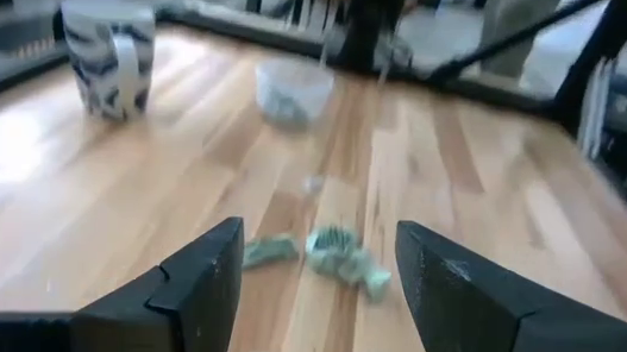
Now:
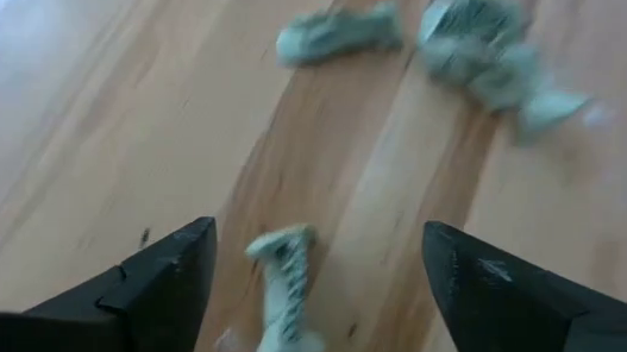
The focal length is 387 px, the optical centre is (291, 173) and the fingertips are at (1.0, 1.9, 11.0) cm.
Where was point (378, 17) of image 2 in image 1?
[283, 241]
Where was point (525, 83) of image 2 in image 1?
[364, 267]
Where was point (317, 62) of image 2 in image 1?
[252, 267]
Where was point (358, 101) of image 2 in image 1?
[279, 288]
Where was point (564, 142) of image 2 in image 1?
[394, 299]
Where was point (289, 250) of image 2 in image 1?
out of view
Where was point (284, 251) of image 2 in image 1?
out of view
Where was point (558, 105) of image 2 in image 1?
[382, 275]
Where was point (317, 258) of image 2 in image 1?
out of view
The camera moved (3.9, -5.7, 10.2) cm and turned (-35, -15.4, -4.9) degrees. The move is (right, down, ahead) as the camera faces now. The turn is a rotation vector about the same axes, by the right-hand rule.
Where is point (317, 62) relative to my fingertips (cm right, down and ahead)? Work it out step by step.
Same point in image 1: (252, 267)
Lens distortion: small
Without the rotation = (252, 267) rotated by (35, 15.4, 4.9) degrees = (363, 21)
Disparity in x = 363 − 317 = 46 px
Pixels from centre = 363 − 291 = 72 px
Depth = (focal length × move right − pixels from centre × move ahead) / disparity = (387 × 3.9 − 72 × 10.2) / 46 = (1509.3 − 734.4) / 46 = 774.9 / 46 = 16.8 cm
Right of the camera = (x − centre x) × depth / focal length = (317 − 291) × 16.8 / 387 = 1.1 cm
Down from the camera = (y − centre y) × depth / focal length = (62 − 173) × 16.8 / 387 = -4.8 cm
Offset = (right, down, depth) − fingertips = (1.1, -4.8, 16.8) − (1.0, 1.9, 11.0) = (0.1, -6.7, 5.8) cm
Between the fingers? no
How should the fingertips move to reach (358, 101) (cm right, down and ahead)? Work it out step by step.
Same point in image 1: (279, 288)
Lens distortion: small
Without the rotation = (279, 288) rotated by (35, 15.4, 4.9) degrees = (389, 46)
Disparity in y = 46 − 101 = -55 px
Pixels from centre = 46 − 173 = -127 px
Depth = (focal length × move down − pixels from centre × move ahead) / disparity = (387 × (-5.7) − (-127) × 10.2) / (-55) = (-2205.9 − (-1295.4)) / (-55) = -910.5 / (-55) = 16.6 cm
Right of the camera = (x − centre x) × depth / focal length = (358 − 291) × 16.6 / 387 = 2.9 cm
Down from the camera = (y − centre y) × depth / focal length = (101 − 173) × 16.6 / 387 = -3.1 cm
Offset = (right, down, depth) − fingertips = (2.9, -3.1, 16.6) − (1.0, 1.9, 11.0) = (1.9, -5.0, 5.6) cm
Between the fingers? no
